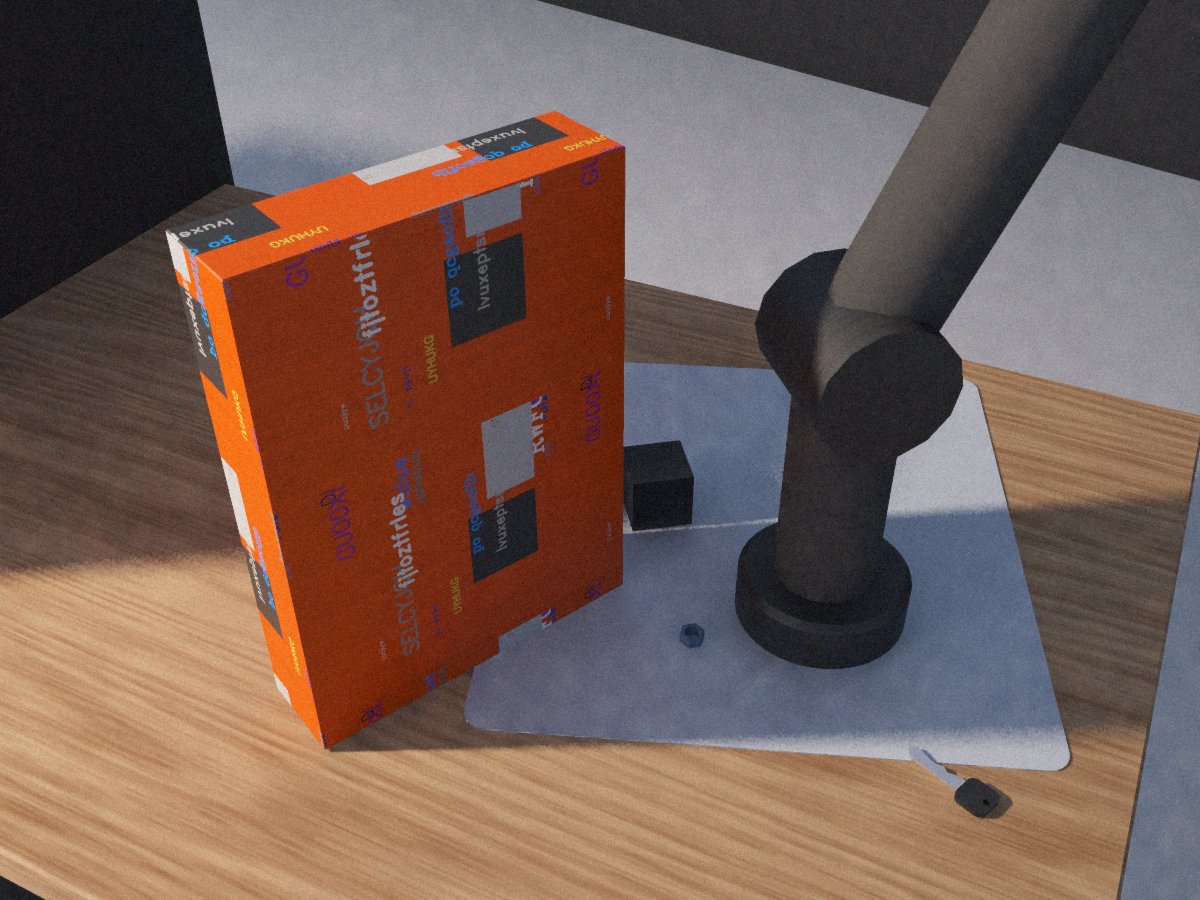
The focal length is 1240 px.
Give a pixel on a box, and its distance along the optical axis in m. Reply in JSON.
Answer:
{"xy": [419, 407], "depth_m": 0.577}

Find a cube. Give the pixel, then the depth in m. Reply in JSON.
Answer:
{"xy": [657, 485], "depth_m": 0.771}

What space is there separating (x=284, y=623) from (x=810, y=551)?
0.915 feet

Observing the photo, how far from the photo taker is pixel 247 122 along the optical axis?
3637mm

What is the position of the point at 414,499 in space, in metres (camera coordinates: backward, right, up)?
(-0.604, -0.091, -0.024)

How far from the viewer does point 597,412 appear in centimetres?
65.9

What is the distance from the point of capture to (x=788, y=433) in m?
0.66

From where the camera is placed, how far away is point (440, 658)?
2.217 ft

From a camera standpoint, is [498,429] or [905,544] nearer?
[498,429]

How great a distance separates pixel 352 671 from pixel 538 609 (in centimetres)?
12.0

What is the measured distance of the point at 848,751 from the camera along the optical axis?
650 millimetres

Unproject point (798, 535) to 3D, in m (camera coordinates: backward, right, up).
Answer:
(-0.670, 0.108, -0.046)

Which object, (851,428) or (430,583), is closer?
(851,428)

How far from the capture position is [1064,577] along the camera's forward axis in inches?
29.75

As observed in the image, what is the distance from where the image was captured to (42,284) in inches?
40.68

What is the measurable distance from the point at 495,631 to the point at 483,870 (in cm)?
14.1

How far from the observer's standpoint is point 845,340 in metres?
0.58

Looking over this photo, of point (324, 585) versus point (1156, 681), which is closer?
point (324, 585)

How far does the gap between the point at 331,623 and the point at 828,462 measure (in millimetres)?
262
